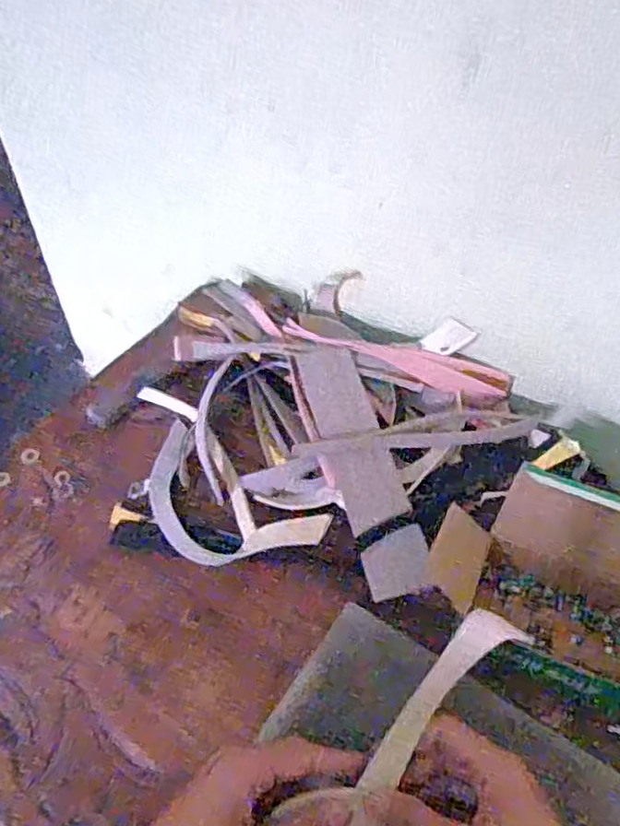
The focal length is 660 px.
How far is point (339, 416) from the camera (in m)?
0.51
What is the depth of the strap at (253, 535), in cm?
50.3
